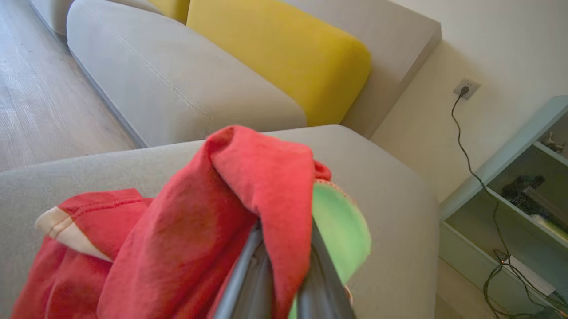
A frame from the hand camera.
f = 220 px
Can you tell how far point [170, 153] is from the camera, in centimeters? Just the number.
31.3
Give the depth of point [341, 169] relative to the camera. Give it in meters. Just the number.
0.477
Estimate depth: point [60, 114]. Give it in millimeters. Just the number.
714
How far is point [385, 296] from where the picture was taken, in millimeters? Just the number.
257
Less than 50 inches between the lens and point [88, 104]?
Yes.
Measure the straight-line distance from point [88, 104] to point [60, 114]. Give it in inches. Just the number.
4.3
